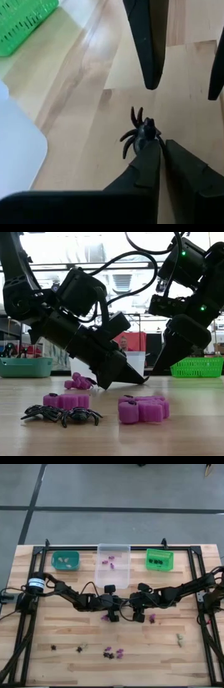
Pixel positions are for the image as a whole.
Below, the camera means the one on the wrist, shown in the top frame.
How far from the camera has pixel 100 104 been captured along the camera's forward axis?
6.09 inches

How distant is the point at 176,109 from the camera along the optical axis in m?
0.12

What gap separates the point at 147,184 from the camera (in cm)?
6.0

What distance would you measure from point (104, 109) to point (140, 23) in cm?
7.3

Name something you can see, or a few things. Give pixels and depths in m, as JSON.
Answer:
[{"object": "black spider", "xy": [139, 132], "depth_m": 0.114}]

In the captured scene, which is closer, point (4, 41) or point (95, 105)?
point (95, 105)

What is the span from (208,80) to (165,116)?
39mm

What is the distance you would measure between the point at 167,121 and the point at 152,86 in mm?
30

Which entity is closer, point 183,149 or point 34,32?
point 183,149

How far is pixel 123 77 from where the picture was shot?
16.3 centimetres

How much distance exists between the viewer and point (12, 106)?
117mm

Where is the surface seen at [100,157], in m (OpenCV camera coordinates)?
(-0.007, 0.028, 0.126)

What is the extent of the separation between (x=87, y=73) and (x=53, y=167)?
0.286 feet

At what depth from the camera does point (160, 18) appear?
101mm

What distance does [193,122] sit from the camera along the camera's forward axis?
0.373 feet

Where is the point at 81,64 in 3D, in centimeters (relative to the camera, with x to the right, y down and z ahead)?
(-2.8, -4.5, 19.8)

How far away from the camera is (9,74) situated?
9.47 inches

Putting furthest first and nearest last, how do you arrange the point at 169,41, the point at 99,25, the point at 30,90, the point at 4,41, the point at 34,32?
1. the point at 34,32
2. the point at 4,41
3. the point at 99,25
4. the point at 30,90
5. the point at 169,41
